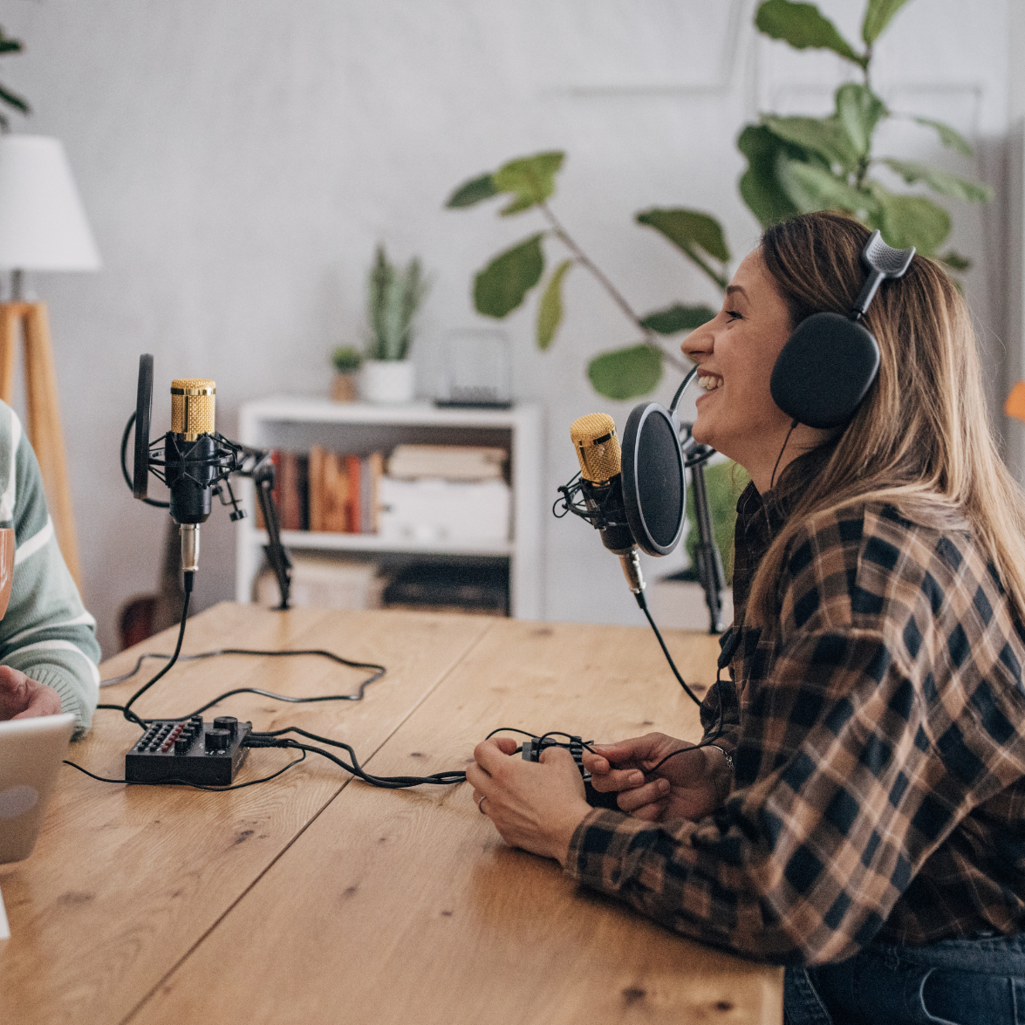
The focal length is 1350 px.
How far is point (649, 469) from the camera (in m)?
1.282
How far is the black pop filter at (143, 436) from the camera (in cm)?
132.4
